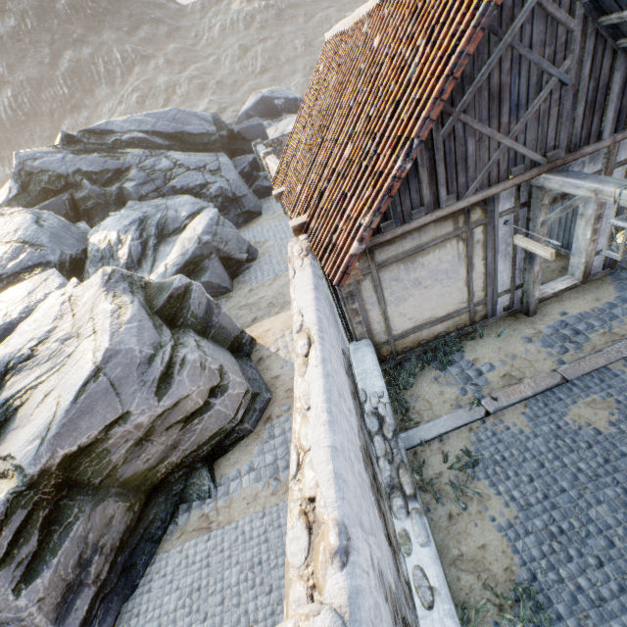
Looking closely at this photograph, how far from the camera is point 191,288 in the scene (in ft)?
25.4

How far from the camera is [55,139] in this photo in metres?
62.2

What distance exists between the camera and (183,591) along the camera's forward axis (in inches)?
188

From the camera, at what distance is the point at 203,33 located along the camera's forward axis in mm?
73188

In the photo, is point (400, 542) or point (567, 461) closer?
point (400, 542)

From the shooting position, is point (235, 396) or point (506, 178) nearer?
point (506, 178)

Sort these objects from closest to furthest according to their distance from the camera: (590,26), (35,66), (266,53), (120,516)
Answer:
(590,26) → (120,516) → (266,53) → (35,66)

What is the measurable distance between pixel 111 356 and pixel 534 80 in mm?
7393

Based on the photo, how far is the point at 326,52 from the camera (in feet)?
28.0

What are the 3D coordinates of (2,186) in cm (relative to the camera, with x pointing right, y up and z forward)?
(-5705, 2327, 5750)

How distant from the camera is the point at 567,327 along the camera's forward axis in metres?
6.10

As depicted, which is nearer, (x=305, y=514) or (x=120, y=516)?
(x=305, y=514)

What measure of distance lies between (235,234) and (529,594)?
1326 centimetres

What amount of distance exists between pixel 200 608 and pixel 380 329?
5.22m

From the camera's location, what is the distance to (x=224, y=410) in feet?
19.7

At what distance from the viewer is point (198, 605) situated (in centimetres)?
457

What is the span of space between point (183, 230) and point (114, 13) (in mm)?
95526

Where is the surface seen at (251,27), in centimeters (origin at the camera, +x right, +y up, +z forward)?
(-1352, 6206, 6812)

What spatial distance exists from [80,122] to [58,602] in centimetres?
8415

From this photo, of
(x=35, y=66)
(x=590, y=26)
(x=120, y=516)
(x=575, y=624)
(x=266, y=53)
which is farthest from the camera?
(x=35, y=66)

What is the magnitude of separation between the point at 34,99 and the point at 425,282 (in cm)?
9212

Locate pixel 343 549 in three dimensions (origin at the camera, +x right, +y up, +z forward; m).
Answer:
(0.19, -1.46, 1.94)

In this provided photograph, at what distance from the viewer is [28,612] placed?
4035 millimetres
